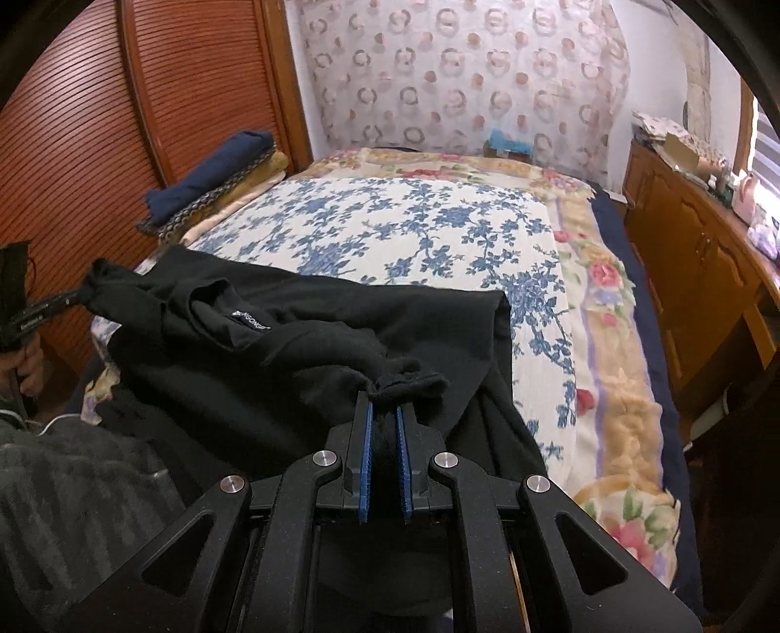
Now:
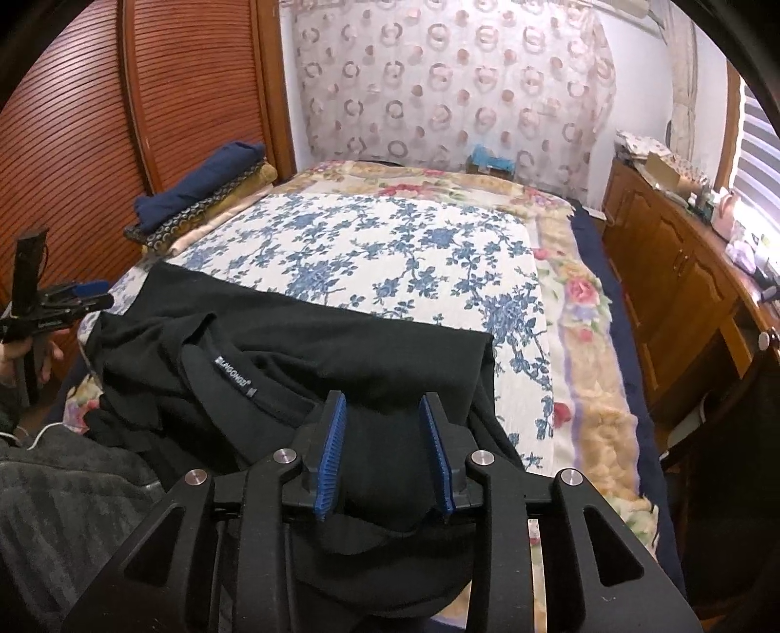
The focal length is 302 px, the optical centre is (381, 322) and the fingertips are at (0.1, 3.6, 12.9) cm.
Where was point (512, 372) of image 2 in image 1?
[532, 354]
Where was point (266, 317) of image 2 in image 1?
[276, 289]
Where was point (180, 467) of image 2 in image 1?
[188, 454]
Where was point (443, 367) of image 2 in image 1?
[451, 338]
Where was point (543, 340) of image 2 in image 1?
[564, 321]
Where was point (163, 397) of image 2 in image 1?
[172, 384]
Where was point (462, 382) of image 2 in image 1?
[472, 357]
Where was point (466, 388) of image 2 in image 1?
[476, 366]
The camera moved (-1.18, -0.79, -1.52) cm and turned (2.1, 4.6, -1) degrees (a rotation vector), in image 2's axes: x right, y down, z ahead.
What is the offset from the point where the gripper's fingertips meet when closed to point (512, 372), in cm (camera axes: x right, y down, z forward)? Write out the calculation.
Same point in image 1: (532, 354)
Lens distortion: small
Corrected for the turn = (532, 354) rotated by (-2.1, -4.6, 1) degrees = (503, 366)
Disparity in x = 503 - 512 = -9 px, too small to triangulate
Depth ~ 24.9 cm
Right of the camera ~ 11.7 cm
Down from the camera ~ 4.5 cm
From the fingertips = (right, down, depth) - fingertips = (11.7, 4.5, 24.9) - (0.1, 3.6, 12.9) = (11.6, 0.9, 12.0) cm
Between the fingers? no
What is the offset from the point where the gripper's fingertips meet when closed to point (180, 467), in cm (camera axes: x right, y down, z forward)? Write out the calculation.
Same point in image 1: (188, 454)
Lens distortion: too large to triangulate
Depth ~ 21.5 cm
Right of the camera ~ -19.2 cm
Down from the camera ~ 13.8 cm
From the fingertips = (right, down, depth) - fingertips = (-19.2, 13.8, 21.5) - (0.1, 3.6, 12.9) = (-19.3, 10.2, 8.6) cm
Between the fingers? no
